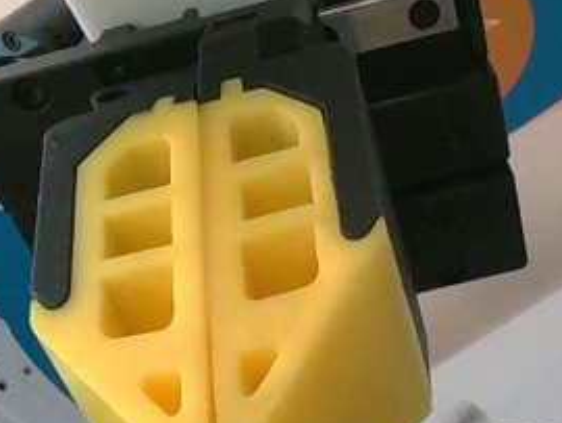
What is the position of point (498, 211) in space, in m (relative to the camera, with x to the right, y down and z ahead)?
(0.045, 0.000, 0.164)

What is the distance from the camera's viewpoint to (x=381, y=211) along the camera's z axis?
109 mm

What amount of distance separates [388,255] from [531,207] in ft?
2.333

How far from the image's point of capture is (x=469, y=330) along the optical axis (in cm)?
82.5

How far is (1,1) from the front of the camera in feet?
2.323

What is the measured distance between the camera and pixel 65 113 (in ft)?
0.512

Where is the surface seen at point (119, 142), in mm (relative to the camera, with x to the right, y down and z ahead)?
(-25, -11, 131)

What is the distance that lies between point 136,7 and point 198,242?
0.225 feet

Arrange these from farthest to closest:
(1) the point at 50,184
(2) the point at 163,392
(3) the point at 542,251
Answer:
(3) the point at 542,251, (1) the point at 50,184, (2) the point at 163,392

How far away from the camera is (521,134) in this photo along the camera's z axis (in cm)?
75.5

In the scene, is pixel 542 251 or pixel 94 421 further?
pixel 542 251

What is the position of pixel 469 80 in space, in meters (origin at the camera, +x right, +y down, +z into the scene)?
(0.036, -0.025, 0.155)

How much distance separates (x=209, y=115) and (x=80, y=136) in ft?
0.071

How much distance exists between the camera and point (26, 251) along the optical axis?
79.7cm

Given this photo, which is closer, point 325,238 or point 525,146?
point 325,238

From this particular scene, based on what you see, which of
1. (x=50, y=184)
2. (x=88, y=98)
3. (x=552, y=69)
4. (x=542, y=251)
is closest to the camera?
(x=50, y=184)

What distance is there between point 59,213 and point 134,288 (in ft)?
0.064

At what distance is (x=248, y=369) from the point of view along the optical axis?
0.103 m

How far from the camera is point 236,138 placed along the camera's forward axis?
0.128 metres

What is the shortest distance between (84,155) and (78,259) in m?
0.020

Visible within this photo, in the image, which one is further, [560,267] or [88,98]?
[560,267]

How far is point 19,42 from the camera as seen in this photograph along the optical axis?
0.821 ft

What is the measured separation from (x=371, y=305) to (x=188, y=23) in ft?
0.233
